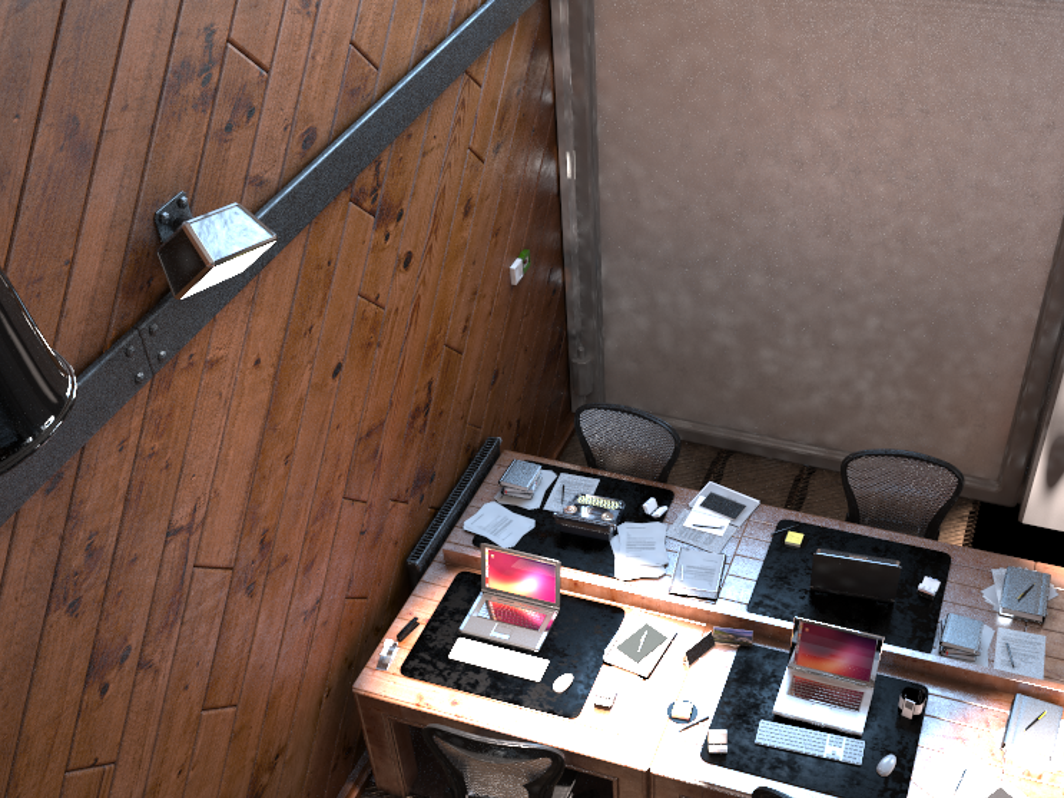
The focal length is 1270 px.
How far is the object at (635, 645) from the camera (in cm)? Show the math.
Endpoints: (656, 616), (624, 670)
Physical size ≈ 28.0 cm
Size in pixels = √((656 - 624)² + (670 - 616)²) = 63 px
Depth = focal length · physical size / size in pixels = 1270 · 28.0 / 63 = 564.4 cm
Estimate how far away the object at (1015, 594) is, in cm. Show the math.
Endpoints: (982, 595), (1057, 595)
Physical size ≈ 34.6 cm
Size in pixels = 1057 - 982 = 75 px
Depth = focal length · physical size / size in pixels = 1270 · 34.6 / 75 = 585.9 cm
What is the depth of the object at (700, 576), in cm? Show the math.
Endpoints: (674, 569), (723, 578)
Physical size ≈ 23.6 cm
Size in pixels = √((723 - 674)² + (578 - 569)²) = 50 px
Depth = focal length · physical size / size in pixels = 1270 · 23.6 / 50 = 599.4 cm
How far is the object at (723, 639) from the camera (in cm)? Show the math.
Endpoints: (685, 656), (753, 633)
Physical size ≈ 31.7 cm
Size in pixels = √((753 - 685)² + (656 - 633)²) = 72 px
Depth = focal length · physical size / size in pixels = 1270 · 31.7 / 72 = 559.2 cm
